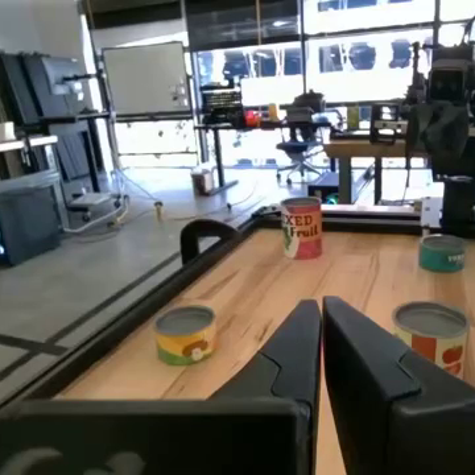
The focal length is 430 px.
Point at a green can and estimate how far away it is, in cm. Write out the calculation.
Pixel: (442, 248)
Edge pixels: (420, 253), (463, 253)
Size in pixels = 463 − 420 = 43 px
Physical size ≈ 5.7 cm
Depth = focal length × physical size ÷ size in pixels = 430 × 5.7 ÷ 43 = 57.0 cm
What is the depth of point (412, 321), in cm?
37.7
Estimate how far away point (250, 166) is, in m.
4.96
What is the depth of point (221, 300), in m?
0.55
